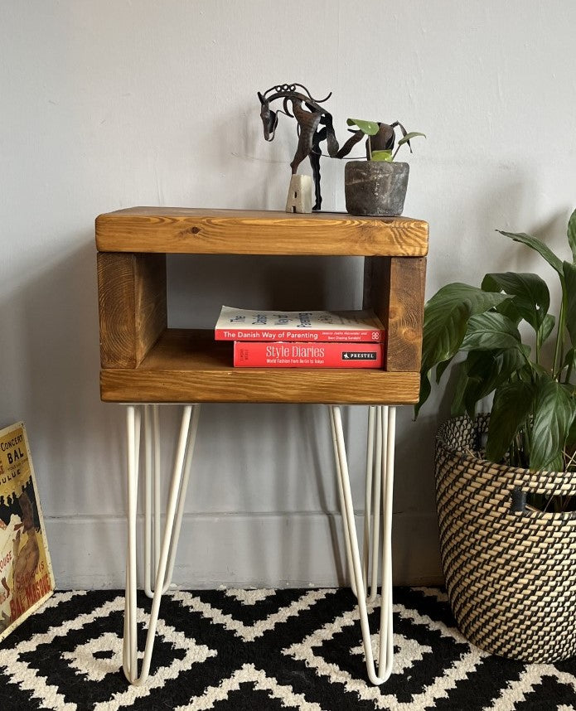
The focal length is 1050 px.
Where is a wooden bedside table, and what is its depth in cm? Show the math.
Position in the image: (212, 373)
Opposite edges: (232, 210), (375, 681)
Apparent size = sqrt((375 - 232)^2 + (681 - 210)^2) = 492 px
True size ≈ 58.4 cm
Distance = focal length * true size / apparent size = 1050 * 58.4 / 492 = 124.6 cm
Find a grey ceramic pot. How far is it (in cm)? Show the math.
Position in the image: (375, 187)
Opposite edges: (344, 188), (407, 186)
Apparent size = sqrt((407 - 344)^2 + (188 - 186)^2) = 63 px
True size ≈ 7.9 cm
Distance = focal length * true size / apparent size = 1050 * 7.9 / 63 = 131.7 cm
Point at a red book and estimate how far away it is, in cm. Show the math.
Position in the image: (300, 326)
Opposite edges: (217, 324), (383, 327)
Apparent size = sqrt((383 - 217)^2 + (327 - 324)^2) = 166 px
True size ≈ 20.1 cm
Distance = focal length * true size / apparent size = 1050 * 20.1 / 166 = 127.1 cm
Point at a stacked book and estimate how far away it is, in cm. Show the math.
Position in the image: (302, 339)
Opposite edges: (215, 334), (384, 342)
Apparent size = sqrt((384 - 215)^2 + (342 - 334)^2) = 169 px
True size ≈ 20.3 cm
Distance = focal length * true size / apparent size = 1050 * 20.3 / 169 = 126.1 cm
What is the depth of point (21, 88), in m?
1.427
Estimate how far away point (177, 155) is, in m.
1.458
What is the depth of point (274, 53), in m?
1.434
